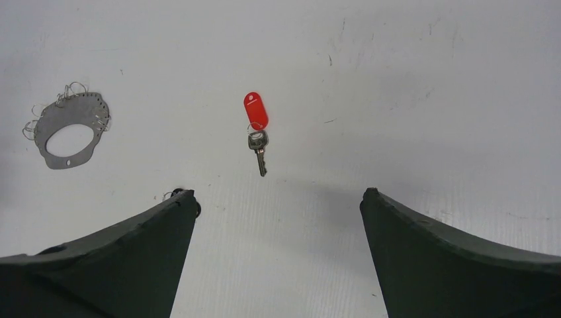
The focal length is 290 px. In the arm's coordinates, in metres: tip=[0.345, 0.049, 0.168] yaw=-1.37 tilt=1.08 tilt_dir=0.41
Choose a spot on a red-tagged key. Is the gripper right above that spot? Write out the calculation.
Red-tagged key: at (256, 112)
Going straight down, the gripper lands at: (335, 201)
Gap right in the image: about -0.088 m
Gap up in the image: about 0.105 m
Image right, in the arm's axes = (cos(yaw), sin(yaw)) = (cos(-1.37), sin(-1.37)) = (0.199, -0.980)
Image up, in the arm's axes = (-sin(yaw), cos(yaw)) = (0.980, 0.199)
Move = gap right * image right + gap up * image up = -0.088 * (0.199, -0.980) + 0.105 * (0.980, 0.199) = (0.085, 0.107) m
Goal = tip + move = (0.345, 0.049) + (0.085, 0.107) = (0.430, 0.156) m
Distance to move = sqrt(0.085^2 + 0.107^2) = 0.137 m
Lined up (within 0.02 m)? 0.137 >= 0.02, so no
